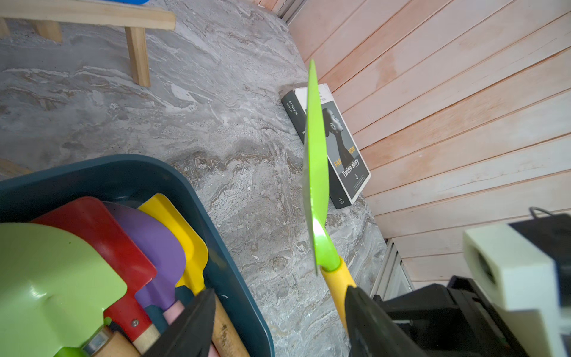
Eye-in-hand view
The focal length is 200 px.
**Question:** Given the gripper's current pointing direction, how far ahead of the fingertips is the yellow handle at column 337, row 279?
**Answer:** Approximately 1.1 inches

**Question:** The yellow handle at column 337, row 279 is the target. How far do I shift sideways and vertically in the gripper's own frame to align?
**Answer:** 1.5 inches to the right; 1.0 inches down

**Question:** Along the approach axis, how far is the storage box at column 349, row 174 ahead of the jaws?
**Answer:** Approximately 14.8 inches

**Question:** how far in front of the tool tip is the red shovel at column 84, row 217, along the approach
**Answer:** Approximately 2.7 inches

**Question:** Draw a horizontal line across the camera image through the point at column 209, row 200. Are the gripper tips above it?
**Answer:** No

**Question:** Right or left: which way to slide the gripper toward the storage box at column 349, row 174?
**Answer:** Right

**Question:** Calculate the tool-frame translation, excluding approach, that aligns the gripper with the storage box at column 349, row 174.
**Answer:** 6.6 inches to the right; 4.4 inches down

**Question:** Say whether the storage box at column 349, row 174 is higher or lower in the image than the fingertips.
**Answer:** Higher

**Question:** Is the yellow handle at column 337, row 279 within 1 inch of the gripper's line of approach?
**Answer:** No

